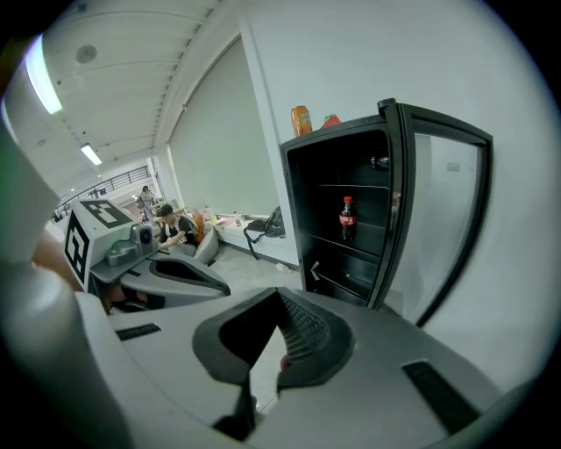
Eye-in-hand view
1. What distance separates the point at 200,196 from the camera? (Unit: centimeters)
approx. 232.8 cm
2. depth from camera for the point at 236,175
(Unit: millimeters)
approx. 1491 mm
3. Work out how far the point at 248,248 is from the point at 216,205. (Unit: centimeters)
approx. 101.3 cm
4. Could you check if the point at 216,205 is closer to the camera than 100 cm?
no
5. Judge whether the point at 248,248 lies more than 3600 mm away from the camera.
no
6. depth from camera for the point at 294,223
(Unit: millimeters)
approx. 559 mm
